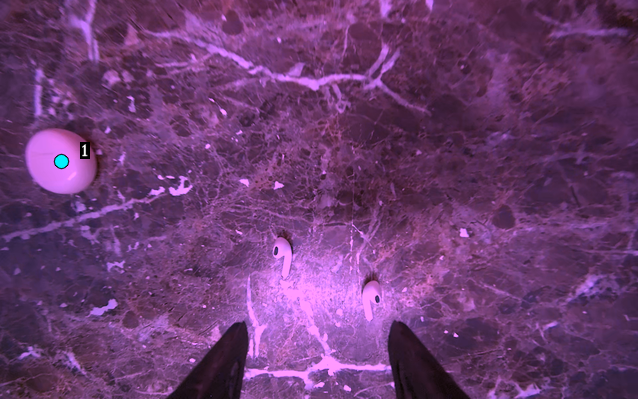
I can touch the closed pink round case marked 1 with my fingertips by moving 20.1 centimetres left, 3.8 centimetres up and 11.5 centimetres forward.
